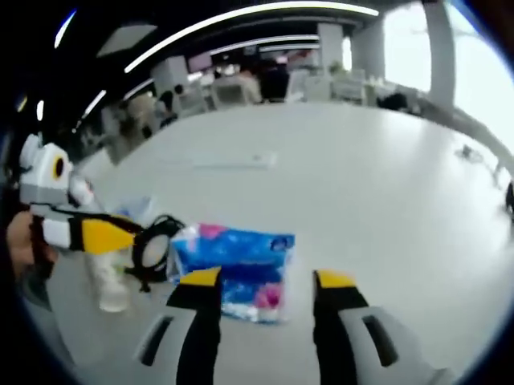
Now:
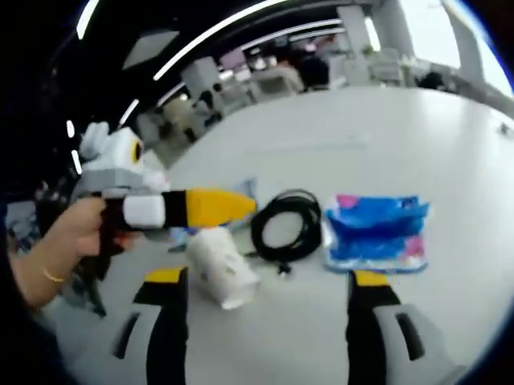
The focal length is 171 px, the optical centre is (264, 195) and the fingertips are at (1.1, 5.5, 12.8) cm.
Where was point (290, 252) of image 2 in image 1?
[154, 273]
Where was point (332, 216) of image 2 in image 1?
[182, 248]
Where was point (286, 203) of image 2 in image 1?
[165, 226]
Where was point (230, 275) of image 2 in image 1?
[102, 285]
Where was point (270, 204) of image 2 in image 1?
[151, 226]
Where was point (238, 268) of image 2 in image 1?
[109, 280]
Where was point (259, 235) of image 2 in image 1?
[138, 254]
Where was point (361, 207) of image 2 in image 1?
[224, 240]
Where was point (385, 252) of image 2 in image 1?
[244, 295]
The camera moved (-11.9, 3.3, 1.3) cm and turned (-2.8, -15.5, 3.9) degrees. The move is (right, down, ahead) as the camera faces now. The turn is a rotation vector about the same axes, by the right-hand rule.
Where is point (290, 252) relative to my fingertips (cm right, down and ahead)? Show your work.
Match in image 1: (154, 273)
Lens distortion: too large to triangulate
Estimated depth ≈ 19.3 cm
Right of the camera ≈ 3.2 cm
Down from the camera ≈ 6.7 cm
Offset = (right, down, depth) - fingertips = (3.2, 6.7, 19.3) - (1.1, 5.5, 12.8) = (2.1, 1.2, 6.5) cm
If I closed now, would that point be between the fingertips? no
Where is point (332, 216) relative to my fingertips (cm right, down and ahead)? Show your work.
Match in image 1: (182, 248)
Lens distortion: too large to triangulate
Estimated depth ≈ 17.7 cm
Right of the camera ≈ 7.6 cm
Down from the camera ≈ 2.3 cm
Offset = (right, down, depth) - fingertips = (7.6, 2.3, 17.7) - (1.1, 5.5, 12.8) = (6.5, -3.2, 4.9) cm
If I closed now, would that point be between the fingertips? no
